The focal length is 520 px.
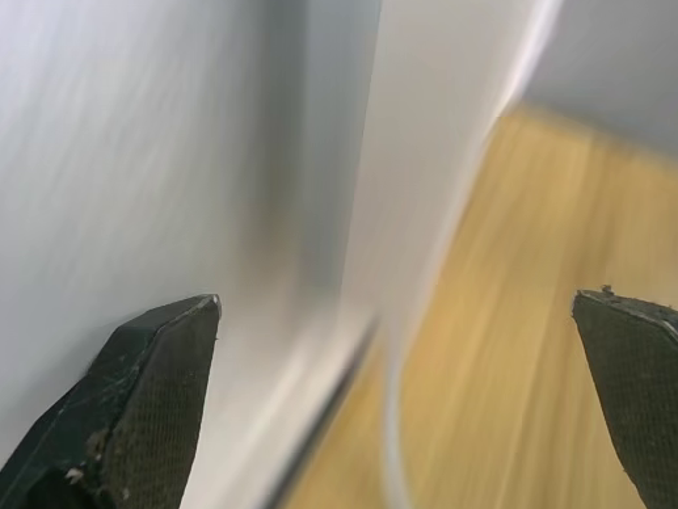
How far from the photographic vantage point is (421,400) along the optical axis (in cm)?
28.9

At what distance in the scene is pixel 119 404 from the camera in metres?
0.064

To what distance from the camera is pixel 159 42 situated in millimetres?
77

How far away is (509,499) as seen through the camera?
0.831 feet

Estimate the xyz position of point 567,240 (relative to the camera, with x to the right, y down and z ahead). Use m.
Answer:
(0.183, -0.011, 0.410)

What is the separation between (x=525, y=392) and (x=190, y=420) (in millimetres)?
257

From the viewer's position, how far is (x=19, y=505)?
55 mm

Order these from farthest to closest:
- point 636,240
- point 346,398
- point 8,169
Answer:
point 636,240 > point 346,398 > point 8,169

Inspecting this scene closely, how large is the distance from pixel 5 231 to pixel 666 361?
0.094 m

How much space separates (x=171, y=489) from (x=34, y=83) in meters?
0.059

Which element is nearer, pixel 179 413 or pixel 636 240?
pixel 179 413

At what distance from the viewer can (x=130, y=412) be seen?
2.57 inches

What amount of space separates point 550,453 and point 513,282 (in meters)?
0.128

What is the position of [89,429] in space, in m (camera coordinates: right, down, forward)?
(-0.029, 0.021, 0.061)

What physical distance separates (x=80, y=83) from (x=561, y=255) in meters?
0.389

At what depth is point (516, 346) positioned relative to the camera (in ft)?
1.072

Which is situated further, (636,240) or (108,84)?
(636,240)

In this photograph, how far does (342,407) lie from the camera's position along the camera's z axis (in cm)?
27.4

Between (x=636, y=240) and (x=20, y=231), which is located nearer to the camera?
(x=20, y=231)

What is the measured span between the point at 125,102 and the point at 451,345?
27.6 cm

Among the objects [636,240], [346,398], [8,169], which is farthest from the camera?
[636,240]

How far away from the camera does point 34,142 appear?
0.068 meters

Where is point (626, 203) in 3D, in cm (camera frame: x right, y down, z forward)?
(25.7, -4.5, 45.5)
